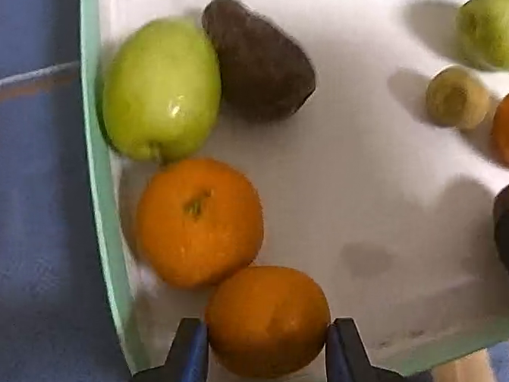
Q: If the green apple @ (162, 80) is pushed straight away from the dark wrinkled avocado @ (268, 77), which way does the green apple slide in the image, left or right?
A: left
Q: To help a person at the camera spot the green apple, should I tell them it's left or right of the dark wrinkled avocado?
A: left
